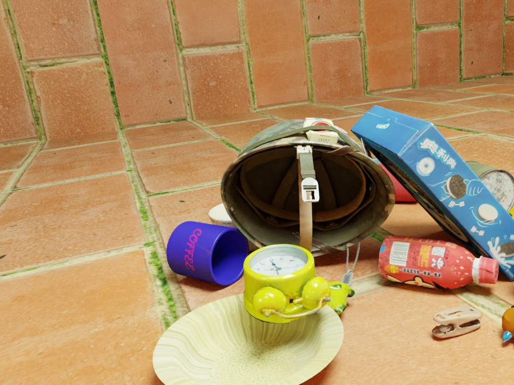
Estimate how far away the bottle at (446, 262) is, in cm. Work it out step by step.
Edges: (378, 257), (499, 270)
True size ≈ 15.0 cm
Size in pixels = √((499 - 378)² + (270 - 257)²) = 122 px
Focal length ≈ 490 px
Depth = focal length · true size / size in pixels = 490 · 15.0 / 122 = 60.2 cm
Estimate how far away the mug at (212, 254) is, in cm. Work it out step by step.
Edges: (167, 240), (244, 260)
True size ≈ 11.3 cm
Size in pixels = √((244 - 167)² + (260 - 240)²) = 80 px
Depth = focal length · true size / size in pixels = 490 · 11.3 / 80 = 69.2 cm
